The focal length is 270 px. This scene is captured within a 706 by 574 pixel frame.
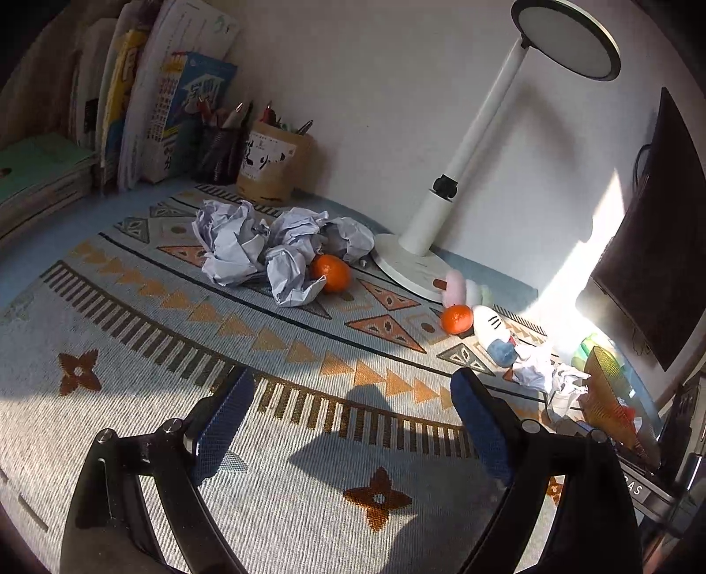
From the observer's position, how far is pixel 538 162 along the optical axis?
0.366 meters

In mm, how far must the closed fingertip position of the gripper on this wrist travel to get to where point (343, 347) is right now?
89

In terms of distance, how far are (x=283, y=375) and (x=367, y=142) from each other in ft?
1.261

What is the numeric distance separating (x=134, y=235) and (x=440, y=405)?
33.7 centimetres

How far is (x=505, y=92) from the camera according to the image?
260mm

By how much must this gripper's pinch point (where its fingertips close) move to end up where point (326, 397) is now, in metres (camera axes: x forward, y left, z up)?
(0.044, 0.015, -0.035)

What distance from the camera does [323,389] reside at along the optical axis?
17.8 cm

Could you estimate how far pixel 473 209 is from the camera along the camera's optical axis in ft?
1.428

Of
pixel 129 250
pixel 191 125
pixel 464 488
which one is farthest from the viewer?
pixel 191 125

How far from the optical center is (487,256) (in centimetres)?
48.1

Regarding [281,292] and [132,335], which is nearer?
[132,335]

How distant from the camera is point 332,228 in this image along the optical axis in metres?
0.298

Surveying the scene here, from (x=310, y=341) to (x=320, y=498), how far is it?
120 millimetres

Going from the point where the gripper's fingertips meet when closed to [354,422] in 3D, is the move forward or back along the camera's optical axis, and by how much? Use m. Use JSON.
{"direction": "forward", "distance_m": 0.035}

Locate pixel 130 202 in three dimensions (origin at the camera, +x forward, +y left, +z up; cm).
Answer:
(25.1, 28.4, 12.0)

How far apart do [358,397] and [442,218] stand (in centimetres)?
29.9

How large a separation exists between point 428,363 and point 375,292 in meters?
0.102

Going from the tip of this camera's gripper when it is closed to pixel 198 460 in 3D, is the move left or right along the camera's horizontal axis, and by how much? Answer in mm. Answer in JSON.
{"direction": "left", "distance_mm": 43}

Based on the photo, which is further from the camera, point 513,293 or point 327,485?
point 513,293

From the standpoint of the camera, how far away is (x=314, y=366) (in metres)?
0.191

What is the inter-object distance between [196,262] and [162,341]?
98 mm

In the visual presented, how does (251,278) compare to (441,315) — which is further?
(441,315)

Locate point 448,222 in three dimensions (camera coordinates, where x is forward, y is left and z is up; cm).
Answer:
(45.7, -17.9, 13.0)

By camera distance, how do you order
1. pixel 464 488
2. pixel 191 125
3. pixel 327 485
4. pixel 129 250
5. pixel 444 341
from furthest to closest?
pixel 191 125 → pixel 444 341 → pixel 129 250 → pixel 464 488 → pixel 327 485

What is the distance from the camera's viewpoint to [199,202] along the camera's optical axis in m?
0.316

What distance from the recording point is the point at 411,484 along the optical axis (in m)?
0.140

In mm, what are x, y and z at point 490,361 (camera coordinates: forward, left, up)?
(290, -171, -81)
